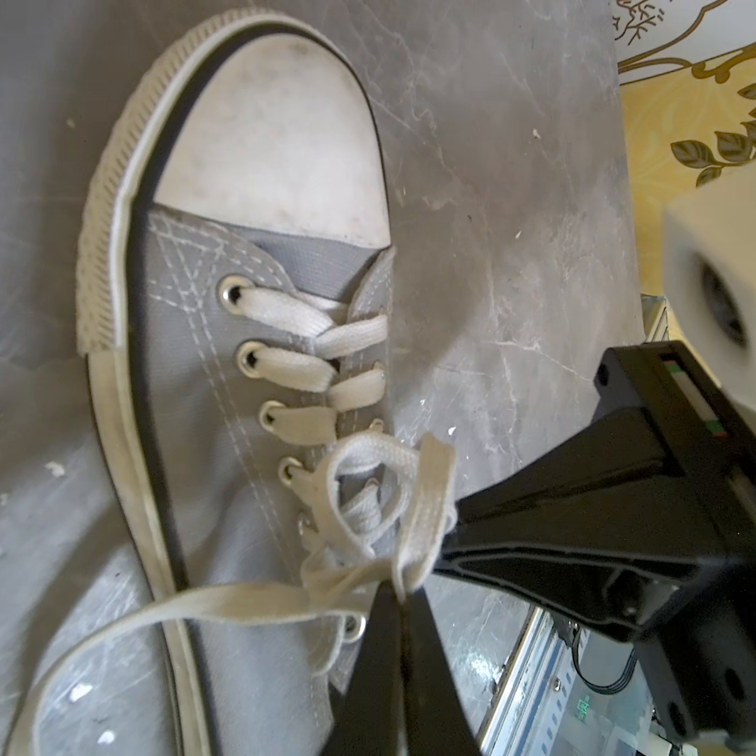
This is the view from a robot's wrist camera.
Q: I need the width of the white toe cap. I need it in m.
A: 0.053
